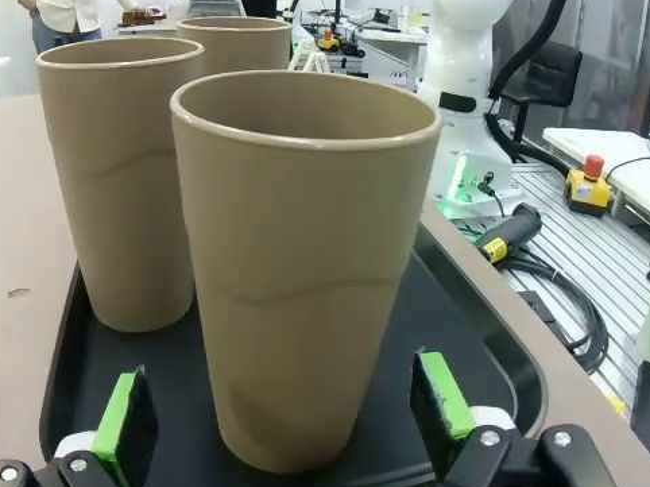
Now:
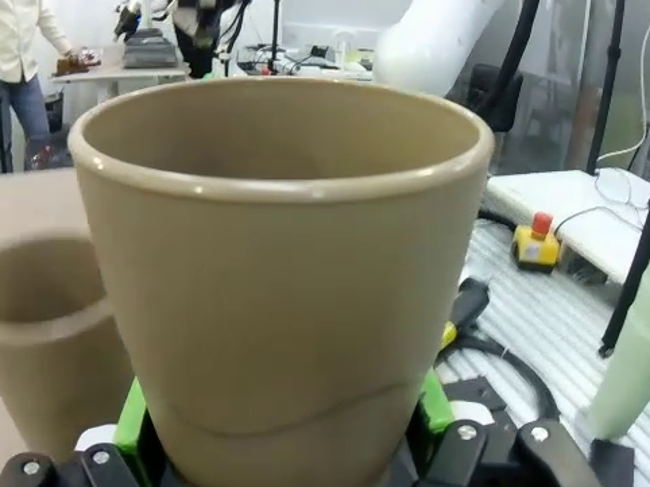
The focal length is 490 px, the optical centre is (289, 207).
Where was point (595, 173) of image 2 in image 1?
[648, 136]
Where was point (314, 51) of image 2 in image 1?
[377, 16]
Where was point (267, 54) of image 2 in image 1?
[330, 18]
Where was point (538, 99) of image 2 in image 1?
[599, 82]
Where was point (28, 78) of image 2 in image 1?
[89, 29]
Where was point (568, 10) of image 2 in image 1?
out of view
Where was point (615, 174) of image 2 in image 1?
out of view
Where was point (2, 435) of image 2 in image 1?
[48, 267]
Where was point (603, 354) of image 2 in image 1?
out of view
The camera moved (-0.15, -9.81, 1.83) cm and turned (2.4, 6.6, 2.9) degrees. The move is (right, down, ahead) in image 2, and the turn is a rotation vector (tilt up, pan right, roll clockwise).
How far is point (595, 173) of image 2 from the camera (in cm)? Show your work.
Match in image 1: (648, 136)
Lens distortion: too large to triangulate
Estimated depth ~ 115.3 cm
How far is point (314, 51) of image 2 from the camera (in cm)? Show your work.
Match in image 1: (377, 16)
Lens distortion: too large to triangulate
Estimated depth ~ 246.2 cm
